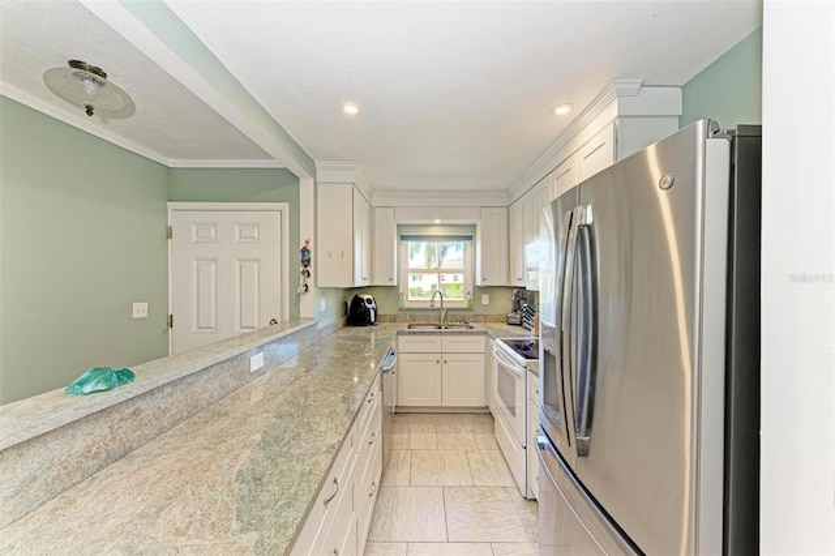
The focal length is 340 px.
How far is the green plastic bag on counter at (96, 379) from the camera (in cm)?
99.8
